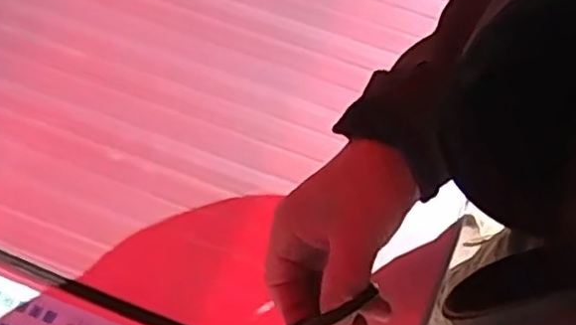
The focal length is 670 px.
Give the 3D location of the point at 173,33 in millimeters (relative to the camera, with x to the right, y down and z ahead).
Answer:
(-118, -137, 734)

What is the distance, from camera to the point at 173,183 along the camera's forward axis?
0.656 meters

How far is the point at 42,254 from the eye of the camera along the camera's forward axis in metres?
0.634

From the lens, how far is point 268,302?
1.942ft

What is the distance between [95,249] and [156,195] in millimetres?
70

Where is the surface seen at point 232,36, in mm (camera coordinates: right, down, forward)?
(-55, -133, 721)

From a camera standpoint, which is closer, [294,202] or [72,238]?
[294,202]

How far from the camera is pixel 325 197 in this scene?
0.387 metres

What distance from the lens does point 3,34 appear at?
750 mm

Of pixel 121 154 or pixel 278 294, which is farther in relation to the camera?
pixel 121 154

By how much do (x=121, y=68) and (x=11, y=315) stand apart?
0.857 feet

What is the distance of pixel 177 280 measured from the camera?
61.0 centimetres

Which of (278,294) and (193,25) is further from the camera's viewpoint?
(193,25)

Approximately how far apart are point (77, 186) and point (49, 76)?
134 millimetres

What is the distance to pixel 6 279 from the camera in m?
0.614

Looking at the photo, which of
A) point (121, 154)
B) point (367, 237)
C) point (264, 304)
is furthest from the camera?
point (121, 154)

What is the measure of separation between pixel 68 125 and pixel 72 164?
4.7 centimetres

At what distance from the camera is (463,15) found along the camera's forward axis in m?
0.401

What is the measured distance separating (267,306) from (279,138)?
16.4cm

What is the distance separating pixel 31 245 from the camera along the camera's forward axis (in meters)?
0.639

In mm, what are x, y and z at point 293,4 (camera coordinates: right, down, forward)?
(8, -173, 736)

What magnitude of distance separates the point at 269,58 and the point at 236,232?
190 mm

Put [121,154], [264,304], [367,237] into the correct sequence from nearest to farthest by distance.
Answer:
[367,237], [264,304], [121,154]
